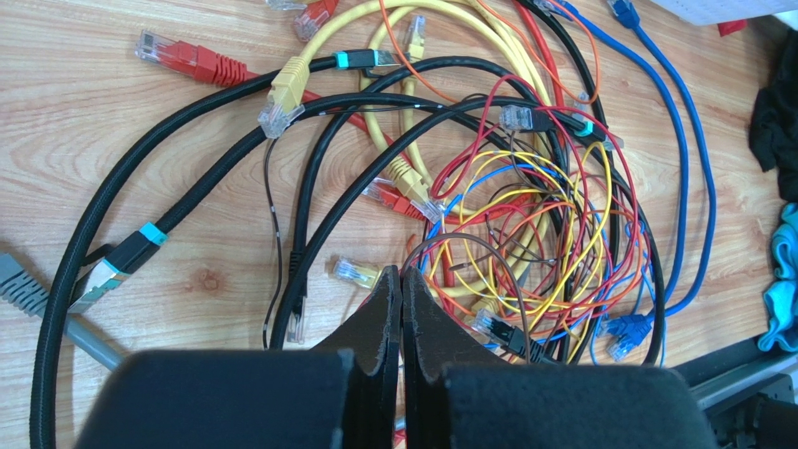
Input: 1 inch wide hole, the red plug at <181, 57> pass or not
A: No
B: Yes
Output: B
